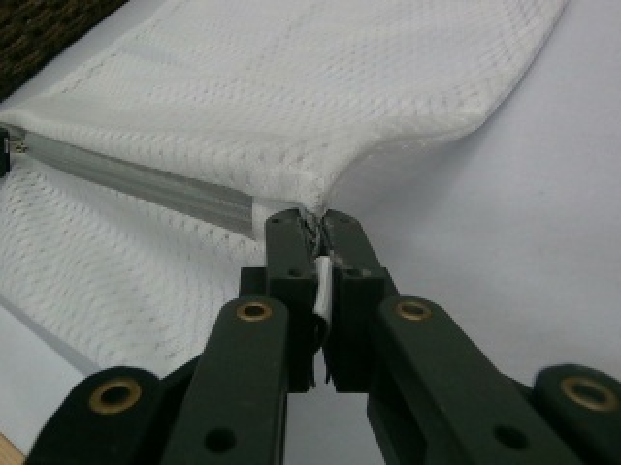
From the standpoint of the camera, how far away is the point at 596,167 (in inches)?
6.22

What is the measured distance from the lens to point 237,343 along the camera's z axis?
0.064 metres

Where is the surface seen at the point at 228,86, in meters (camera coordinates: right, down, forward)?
(-0.048, -0.086, 0.243)

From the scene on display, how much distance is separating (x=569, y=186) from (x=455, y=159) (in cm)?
4.1

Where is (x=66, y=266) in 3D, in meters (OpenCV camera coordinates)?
(-0.109, 0.015, 0.182)

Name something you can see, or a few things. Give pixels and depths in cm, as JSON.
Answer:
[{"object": "zipper", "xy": [127, 179], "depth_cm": 18.7}]

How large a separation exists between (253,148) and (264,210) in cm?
2.3

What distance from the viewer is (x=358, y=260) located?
0.276 feet

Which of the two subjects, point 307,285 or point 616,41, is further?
point 616,41

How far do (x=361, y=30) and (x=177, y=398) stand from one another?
0.798ft

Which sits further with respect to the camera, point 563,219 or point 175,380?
point 563,219

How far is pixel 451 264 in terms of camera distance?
0.148 meters

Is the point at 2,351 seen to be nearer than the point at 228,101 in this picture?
Yes

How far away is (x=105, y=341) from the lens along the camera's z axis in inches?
5.96

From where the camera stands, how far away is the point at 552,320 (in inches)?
5.12

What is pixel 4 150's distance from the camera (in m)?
0.212

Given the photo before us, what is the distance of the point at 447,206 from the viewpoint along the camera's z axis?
163 mm

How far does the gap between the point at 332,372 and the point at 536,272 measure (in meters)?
0.090
